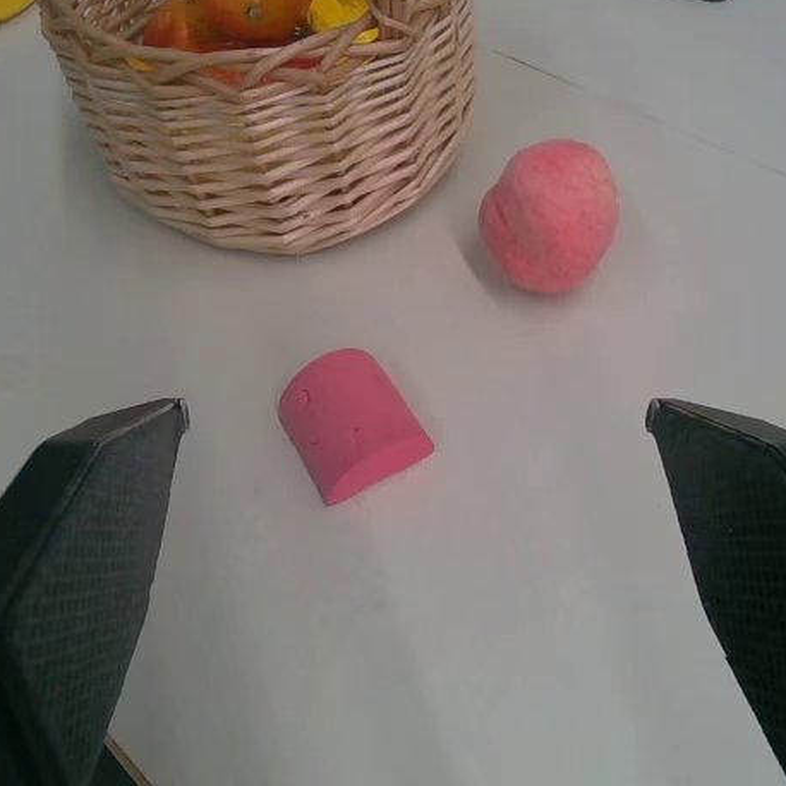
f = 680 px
From where this photo was taken, how far away is the peach at x=550, y=218? -> 281 millimeters.
the peach at x=550, y=218, width -> 54 millimeters.
